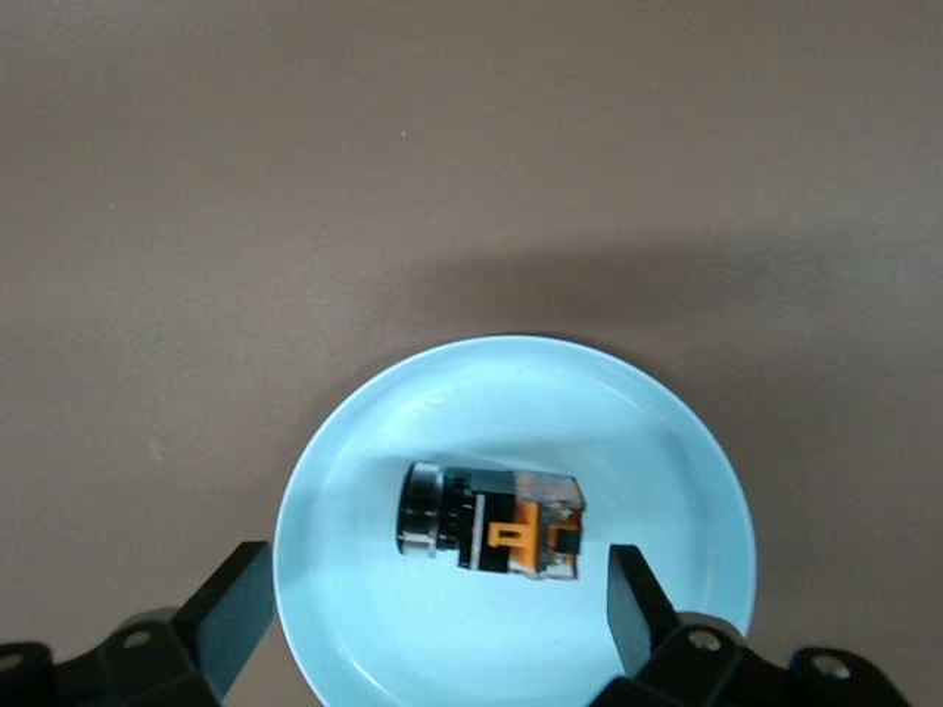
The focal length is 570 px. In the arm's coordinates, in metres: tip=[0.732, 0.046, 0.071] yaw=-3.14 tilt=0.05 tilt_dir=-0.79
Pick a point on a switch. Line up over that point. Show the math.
Switch: pixel (494, 523)
Going straight down, the gripper lands at: (451, 527)
Gap right in the picture ≈ 0.015 m
Gap up in the picture ≈ 0.002 m
Picture right, in the arm's axes = (cos(yaw), sin(yaw)) = (cos(-3.14), sin(-3.14)) = (-1.000, -0.002)
Picture up, in the arm's axes = (-sin(yaw), cos(yaw)) = (0.002, -1.000)
Move = gap right × picture right + gap up × picture up = 0.015 × (-1.000, -0.002) + 0.002 × (0.002, -1.000) = (-0.015, -0.002) m
New position = tip + move = (0.732, 0.046) + (-0.015, -0.002) = (0.717, 0.044) m
Length of the move = √((-0.015)² + (-0.002)²) = 0.015 m
Lined up to begin with (within 0.02 m)? 0.015 < 0.02, so yes
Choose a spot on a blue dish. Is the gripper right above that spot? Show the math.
Blue dish: pixel (339, 486)
Going straight down, the gripper lands at: (451, 527)
Gap right in the picture ≈ -0.047 m
Gap up in the picture ≈ 0.009 m
Picture right, in the arm's axes = (cos(yaw), sin(yaw)) = (cos(-3.14), sin(-3.14)) = (-1.000, -0.002)
Picture up, in the arm's axes = (-sin(yaw), cos(yaw)) = (0.002, -1.000)
Move = gap right × picture right + gap up × picture up = -0.047 × (-1.000, -0.002) + 0.009 × (0.002, -1.000) = (0.047, -0.009) m
New position = tip + move = (0.732, 0.046) + (0.047, -0.009) = (0.779, 0.037) m
Length of the move = √(0.047² + (-0.009)²) = 0.048 m
Lined up (within 0.02 m)? 0.048 ≥ 0.02, so no
